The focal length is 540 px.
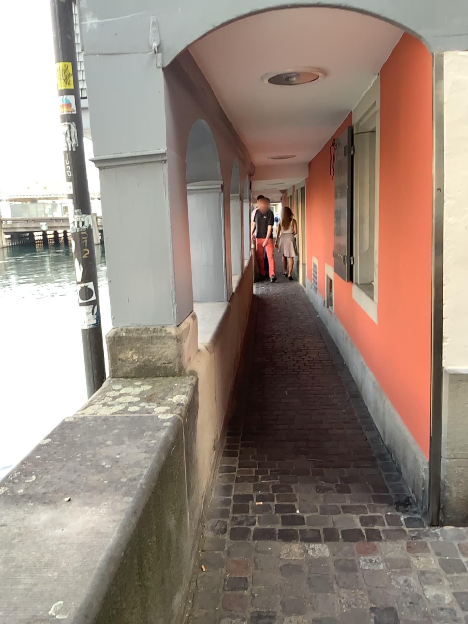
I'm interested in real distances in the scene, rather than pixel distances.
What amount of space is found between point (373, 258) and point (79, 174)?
221 centimetres

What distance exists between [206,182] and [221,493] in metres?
2.35

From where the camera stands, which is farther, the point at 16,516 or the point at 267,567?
the point at 267,567

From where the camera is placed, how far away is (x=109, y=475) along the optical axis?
4.97 ft

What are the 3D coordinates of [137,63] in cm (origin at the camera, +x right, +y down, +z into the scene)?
(-39, -102, 222)

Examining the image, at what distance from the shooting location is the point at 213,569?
7.01 ft

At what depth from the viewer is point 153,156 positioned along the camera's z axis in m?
2.29

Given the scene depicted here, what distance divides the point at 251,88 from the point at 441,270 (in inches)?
74.4

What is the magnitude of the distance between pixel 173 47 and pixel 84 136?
545 mm

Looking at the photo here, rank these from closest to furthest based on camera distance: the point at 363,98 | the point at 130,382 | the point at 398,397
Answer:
the point at 130,382, the point at 398,397, the point at 363,98

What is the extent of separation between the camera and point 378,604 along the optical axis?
192 cm

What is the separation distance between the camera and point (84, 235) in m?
2.47

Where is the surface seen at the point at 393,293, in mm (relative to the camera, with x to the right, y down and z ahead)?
(870, -100, 2947)

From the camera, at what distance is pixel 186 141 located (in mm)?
3335

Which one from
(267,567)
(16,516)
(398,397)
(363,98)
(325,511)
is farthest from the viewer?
(363,98)

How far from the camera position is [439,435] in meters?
2.32

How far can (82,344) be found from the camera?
2559mm

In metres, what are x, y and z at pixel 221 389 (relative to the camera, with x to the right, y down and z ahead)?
(-0.09, 0.56, 3.93)

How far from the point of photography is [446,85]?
2.13 metres

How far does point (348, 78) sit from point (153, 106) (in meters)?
1.54

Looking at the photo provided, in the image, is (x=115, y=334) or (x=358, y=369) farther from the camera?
(x=358, y=369)

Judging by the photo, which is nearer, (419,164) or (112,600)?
(112,600)

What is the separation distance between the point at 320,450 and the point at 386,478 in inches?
18.5
